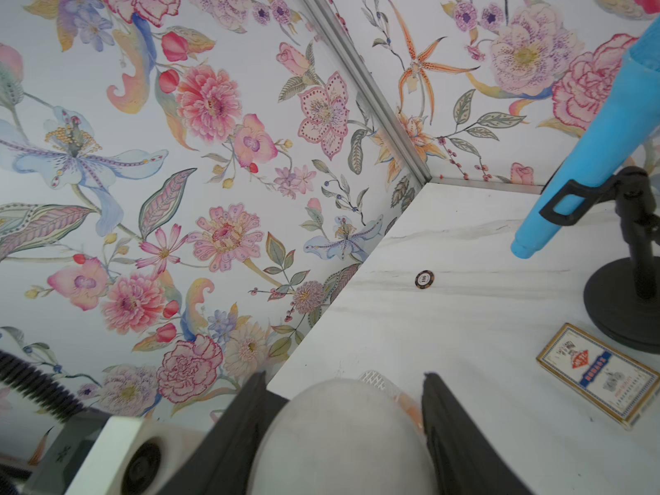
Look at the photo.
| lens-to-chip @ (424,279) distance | 0.553 meters. |
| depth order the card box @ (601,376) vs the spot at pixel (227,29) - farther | The spot at pixel (227,29). |
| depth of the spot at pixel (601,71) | 0.317 meters. |
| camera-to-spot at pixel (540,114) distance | 0.413 meters. |
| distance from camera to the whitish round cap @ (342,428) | 0.079 meters. |
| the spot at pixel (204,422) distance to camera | 0.727 meters. |
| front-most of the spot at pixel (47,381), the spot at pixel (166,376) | The spot at pixel (47,381). |
